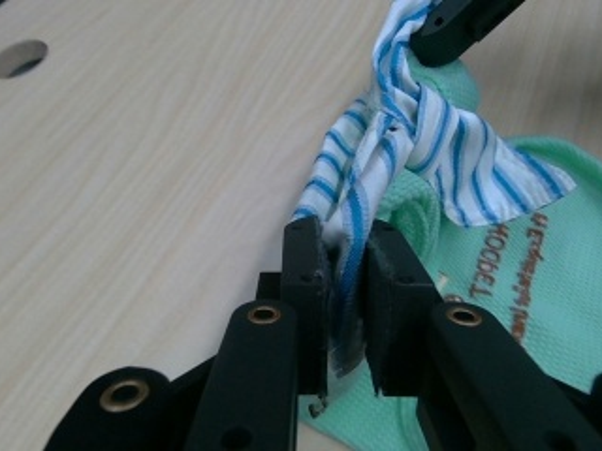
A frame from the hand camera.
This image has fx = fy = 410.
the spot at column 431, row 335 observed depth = 6.9 cm
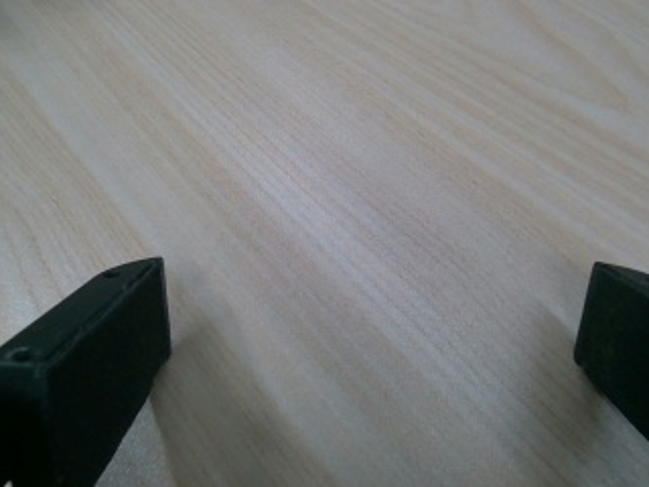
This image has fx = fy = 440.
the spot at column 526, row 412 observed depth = 9.1 cm
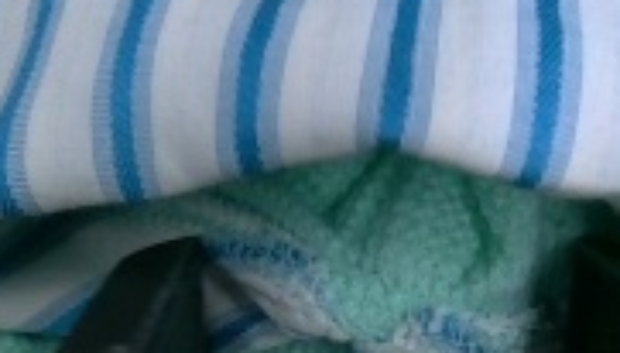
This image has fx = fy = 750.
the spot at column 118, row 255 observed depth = 9.1 cm
